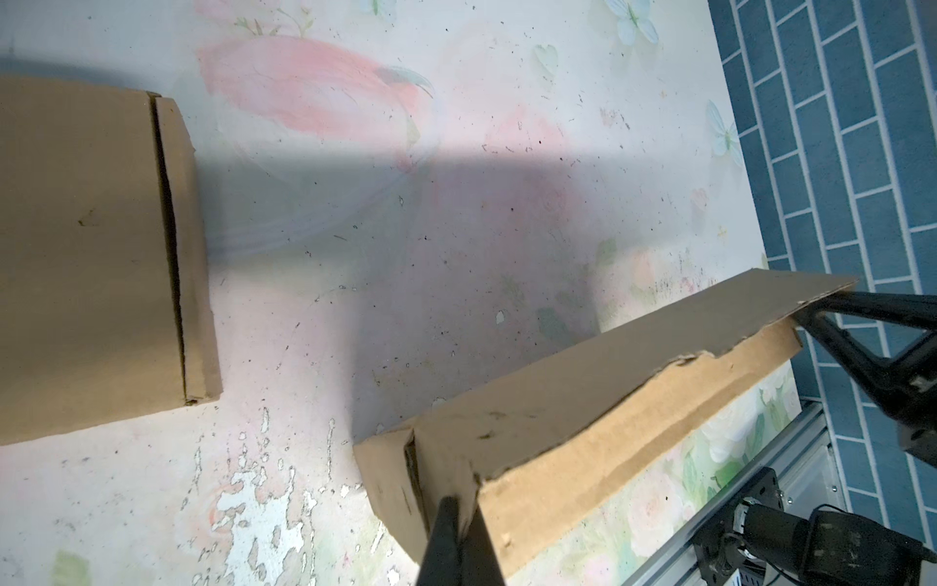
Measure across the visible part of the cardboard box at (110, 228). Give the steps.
Actual span ≈ 16.2 cm
Opposite edges: (110, 87), (110, 421)
Span in the image = 421 − 87 = 334 px
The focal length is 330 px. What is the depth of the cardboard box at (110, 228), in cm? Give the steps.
Depth = focal length × actual span / span in the image = 330 × 16.2 / 334 = 16.0 cm
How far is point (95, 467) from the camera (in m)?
0.198
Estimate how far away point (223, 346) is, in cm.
23.0
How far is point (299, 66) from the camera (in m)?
0.265
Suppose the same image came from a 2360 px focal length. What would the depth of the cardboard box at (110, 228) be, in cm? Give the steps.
Depth = focal length × actual span / span in the image = 2360 × 16.2 / 334 = 114.5 cm
